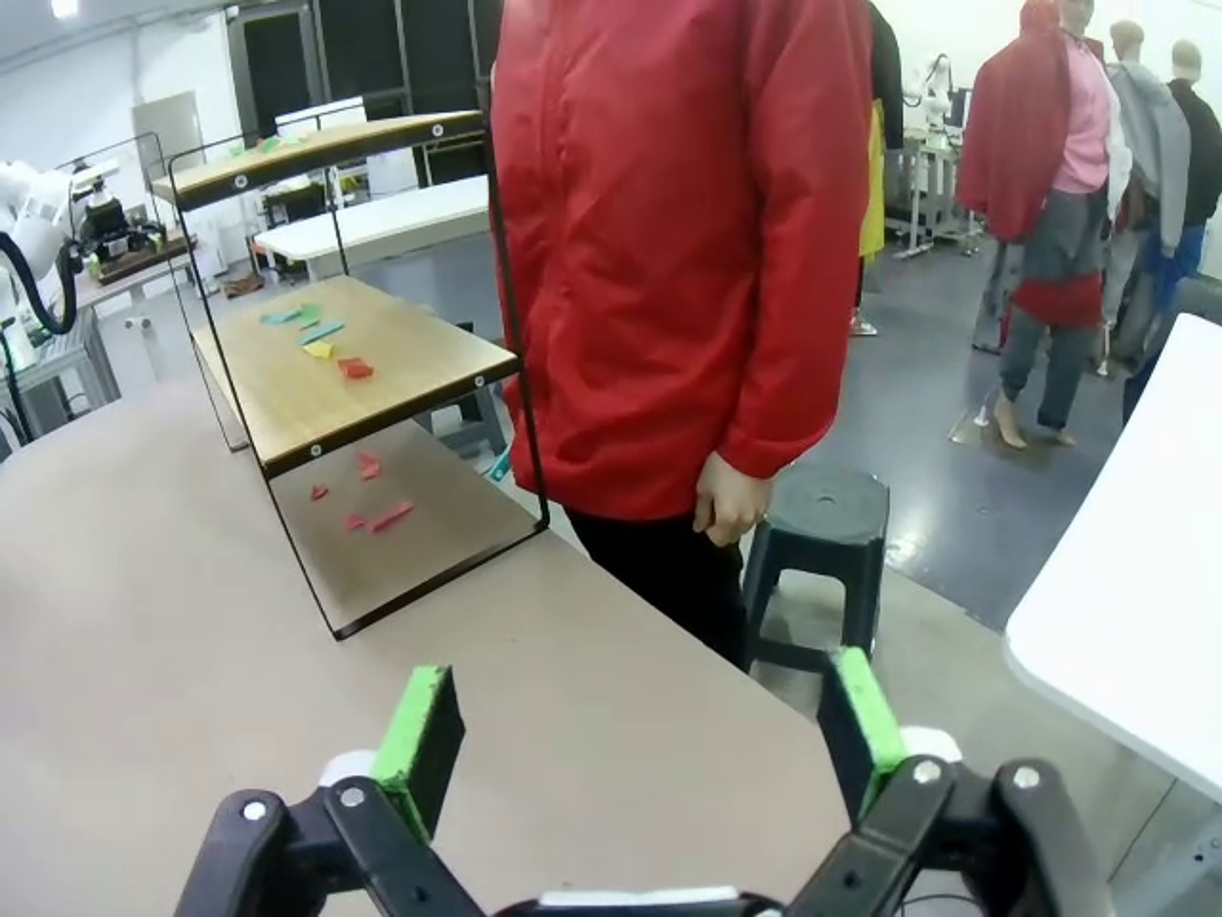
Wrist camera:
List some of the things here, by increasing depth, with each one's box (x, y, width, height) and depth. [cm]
1. white table: [1006, 315, 216, 602], 42.9 cm
2. white table: [0, 378, 848, 539], 48.4 cm
3. red paper scrap: [338, 357, 36, 23], 51.1 cm
4. clothed mannequin: [493, 0, 378, 667], 56.7 cm
5. dark grey plastic stool: [745, 464, 145, 208], 128.8 cm
6. clothed mannequin: [957, 0, 175, 449], 164.6 cm
7. white table: [256, 176, 233, 107], 181.5 cm
8. clothed mannequin: [1098, 21, 92, 353], 189.5 cm

